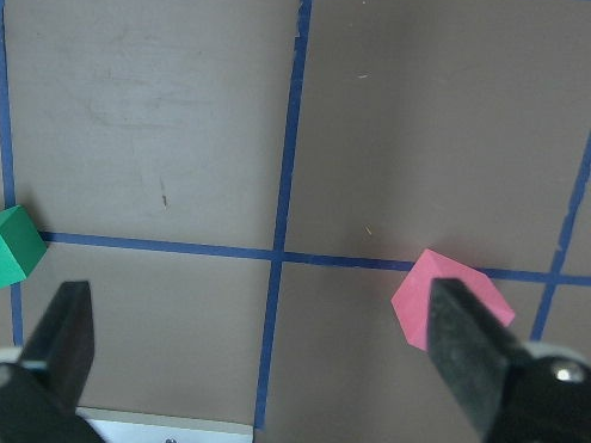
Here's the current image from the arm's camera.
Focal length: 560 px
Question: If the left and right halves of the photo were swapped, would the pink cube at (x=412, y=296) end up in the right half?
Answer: no

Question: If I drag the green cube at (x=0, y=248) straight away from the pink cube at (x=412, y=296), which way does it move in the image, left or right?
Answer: left

